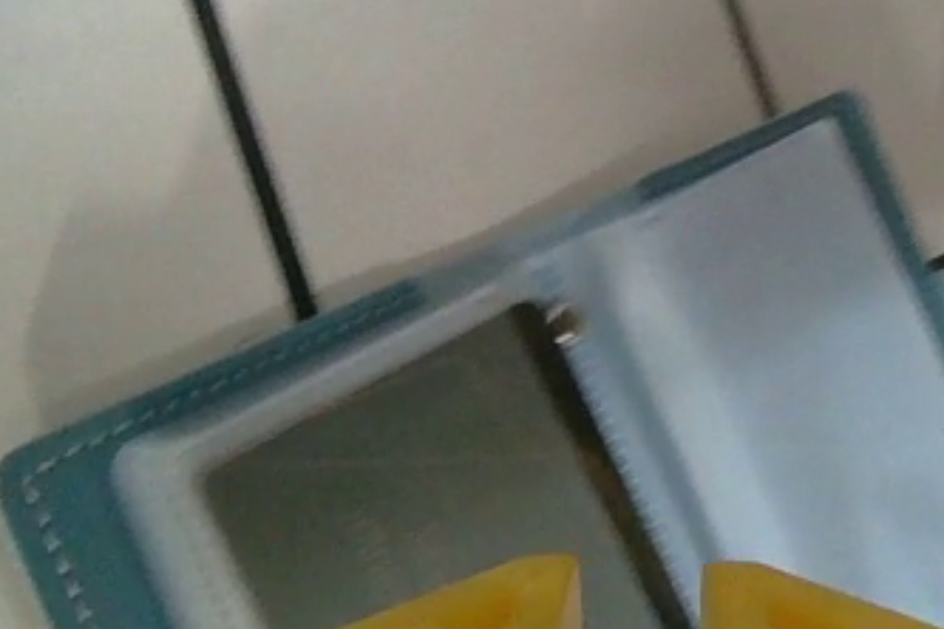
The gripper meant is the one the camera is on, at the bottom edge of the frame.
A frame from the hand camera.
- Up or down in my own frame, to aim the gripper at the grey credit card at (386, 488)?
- down
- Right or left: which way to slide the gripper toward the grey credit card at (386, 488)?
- left
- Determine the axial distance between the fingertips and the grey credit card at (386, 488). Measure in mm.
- 43 millimeters
